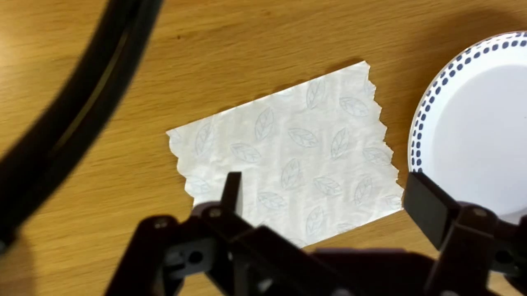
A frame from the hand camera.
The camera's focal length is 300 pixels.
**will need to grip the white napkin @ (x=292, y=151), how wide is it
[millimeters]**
Just about 244 millimeters.

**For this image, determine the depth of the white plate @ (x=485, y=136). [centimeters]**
I'd say 37.7 centimeters.

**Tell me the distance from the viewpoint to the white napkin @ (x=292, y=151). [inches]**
Somewhere near 14.2 inches.

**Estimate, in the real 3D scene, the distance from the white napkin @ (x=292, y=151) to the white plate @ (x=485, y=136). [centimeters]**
I get 24.4 centimeters.

